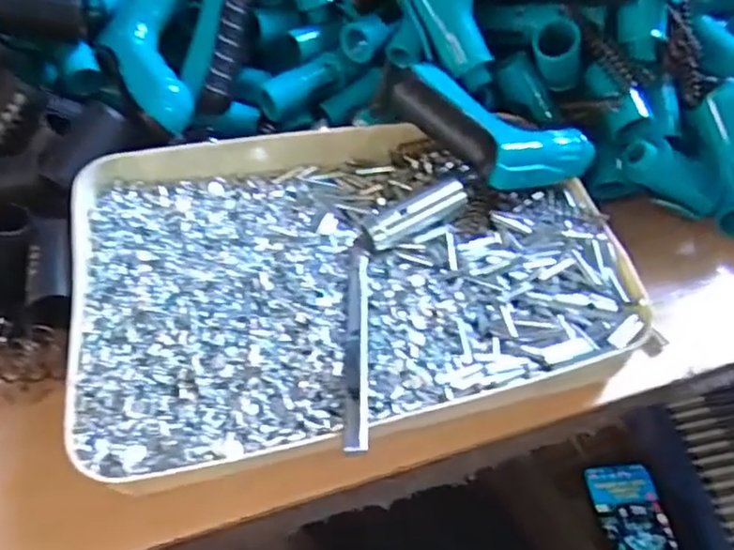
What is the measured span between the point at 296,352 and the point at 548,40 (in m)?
0.274

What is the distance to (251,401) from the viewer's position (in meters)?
0.320

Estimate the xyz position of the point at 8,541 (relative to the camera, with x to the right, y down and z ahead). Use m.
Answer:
(-0.184, 0.137, 0.319)

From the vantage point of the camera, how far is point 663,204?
1.554 feet

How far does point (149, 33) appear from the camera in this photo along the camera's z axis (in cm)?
47.4

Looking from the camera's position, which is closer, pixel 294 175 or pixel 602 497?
pixel 294 175

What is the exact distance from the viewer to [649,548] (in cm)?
62.0

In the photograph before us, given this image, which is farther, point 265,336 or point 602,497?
point 602,497

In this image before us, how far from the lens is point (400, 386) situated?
0.327 meters

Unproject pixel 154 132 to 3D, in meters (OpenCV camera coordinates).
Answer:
(-0.148, -0.099, 0.434)

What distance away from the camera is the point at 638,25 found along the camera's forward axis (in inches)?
16.96

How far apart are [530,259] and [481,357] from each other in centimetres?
8.2

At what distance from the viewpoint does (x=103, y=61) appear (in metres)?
0.467

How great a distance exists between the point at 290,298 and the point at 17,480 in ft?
0.583

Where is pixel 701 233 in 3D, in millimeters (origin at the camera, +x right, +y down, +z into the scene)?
(255, -32, 473)

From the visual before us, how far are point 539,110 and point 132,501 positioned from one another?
37.8 centimetres

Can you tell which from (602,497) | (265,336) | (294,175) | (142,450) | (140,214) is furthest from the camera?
(602,497)

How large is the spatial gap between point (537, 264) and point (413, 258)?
0.078 metres

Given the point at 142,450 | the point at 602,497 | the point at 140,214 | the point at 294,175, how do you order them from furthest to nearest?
the point at 602,497 → the point at 294,175 → the point at 140,214 → the point at 142,450

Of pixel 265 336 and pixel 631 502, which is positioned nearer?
pixel 265 336

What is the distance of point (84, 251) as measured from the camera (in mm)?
377

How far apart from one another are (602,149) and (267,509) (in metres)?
0.332

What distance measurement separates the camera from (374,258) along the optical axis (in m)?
0.390
